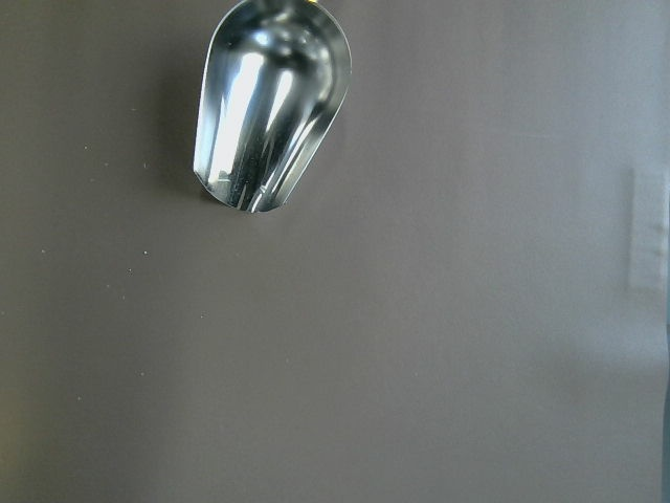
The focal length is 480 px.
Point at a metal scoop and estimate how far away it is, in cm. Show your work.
Location: (277, 68)
Endpoints: (202, 91), (334, 117)
Apparent span = √((334 - 202)² + (117 - 91)²) = 135 px
True span ≈ 9.2 cm
Depth = focal length × true span / apparent span = 480 × 9.2 / 135 = 32.7 cm
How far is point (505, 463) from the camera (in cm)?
36.7
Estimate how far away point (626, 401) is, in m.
0.38
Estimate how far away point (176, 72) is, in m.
0.36
